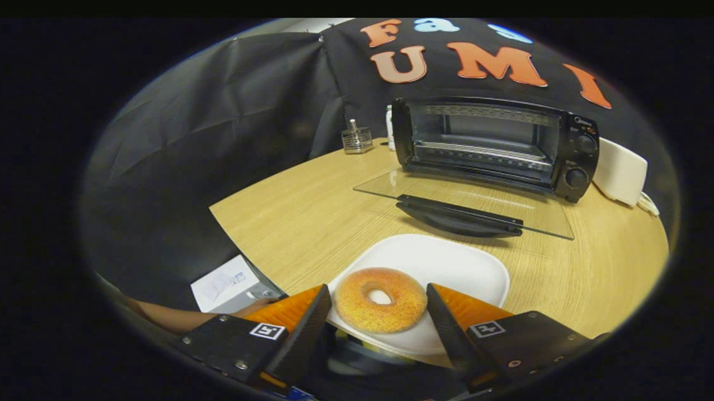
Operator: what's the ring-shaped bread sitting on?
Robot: The ring-shaped bread is on a white plate.
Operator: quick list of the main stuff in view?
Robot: toaster oven, bagel or donut, white plate, table, gripper fingers, wall letters
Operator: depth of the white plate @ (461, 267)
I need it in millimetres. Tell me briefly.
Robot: Estimated at 176 millimetres.
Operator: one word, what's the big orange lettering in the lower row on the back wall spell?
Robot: UMI
